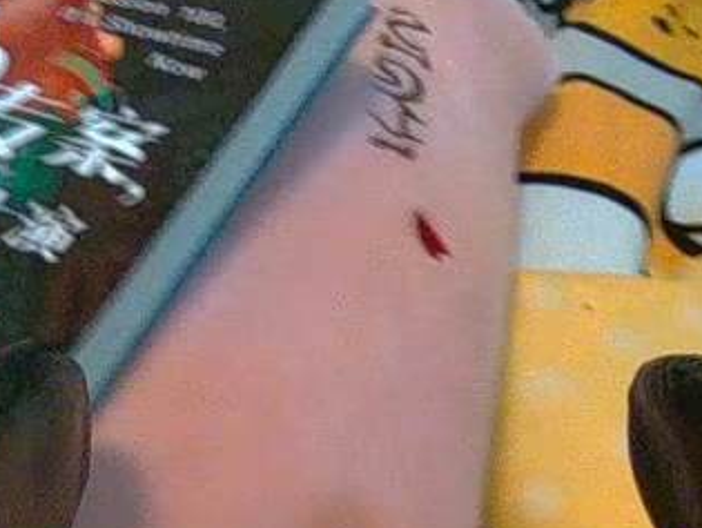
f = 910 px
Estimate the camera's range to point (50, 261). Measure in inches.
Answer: I'd say 5.1 in.
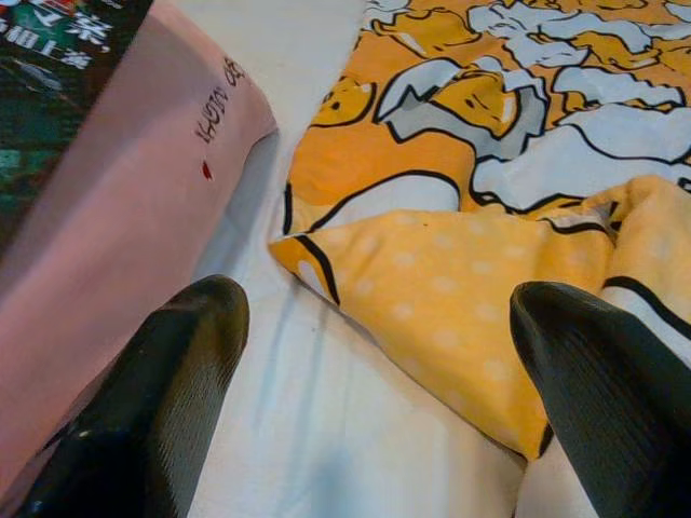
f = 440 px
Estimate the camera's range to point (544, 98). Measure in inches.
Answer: I'd say 16.7 in.
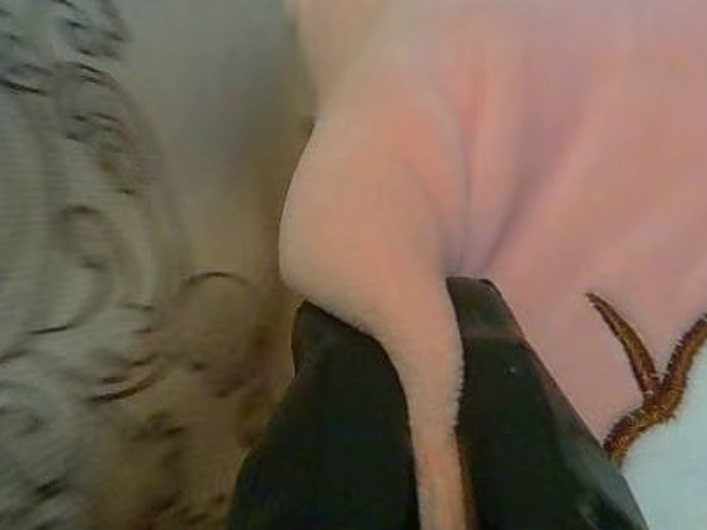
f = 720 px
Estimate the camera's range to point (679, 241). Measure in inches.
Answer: I'd say 4.3 in.
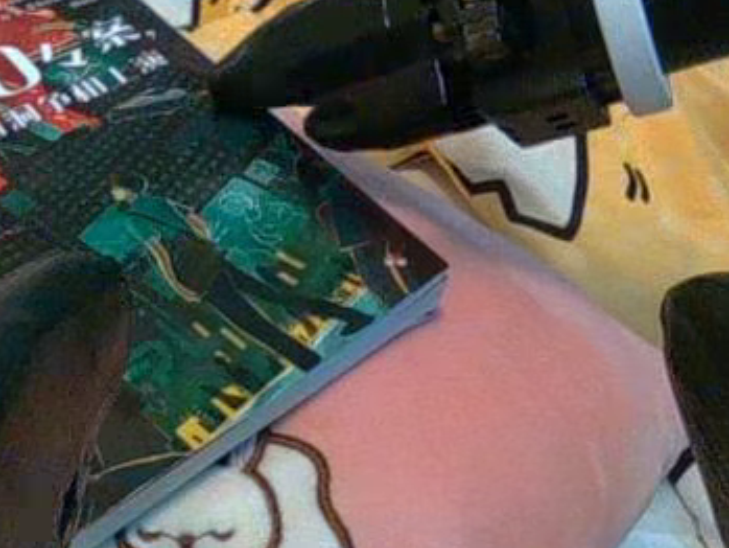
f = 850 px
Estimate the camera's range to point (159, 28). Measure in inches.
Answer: I'd say 10.5 in.
